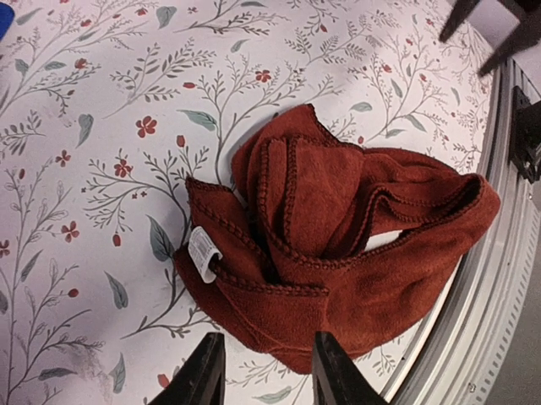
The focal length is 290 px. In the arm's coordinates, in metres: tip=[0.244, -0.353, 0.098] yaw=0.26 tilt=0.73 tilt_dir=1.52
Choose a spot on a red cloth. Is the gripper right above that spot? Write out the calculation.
Red cloth: pixel (297, 274)
Going straight down, the gripper lands at: (245, 322)
Gap right in the image ~ 0.026 m
Gap up in the image ~ 0.024 m
Image right, in the arm's axes = (cos(yaw), sin(yaw)) = (cos(0.26), sin(0.26)) = (0.966, 0.257)
Image up, in the arm's axes = (-sin(yaw), cos(yaw)) = (-0.257, 0.966)
Move = gap right * image right + gap up * image up = 0.026 * (0.966, 0.257) + 0.024 * (-0.257, 0.966) = (0.019, 0.030) m
Goal = tip + move = (0.244, -0.353) + (0.019, 0.030) = (0.263, -0.323) m
Length of the move = sqrt(0.019**2 + 0.030**2) = 0.036 m
Lined up (within 0.02 m)? 0.036 >= 0.02, so no
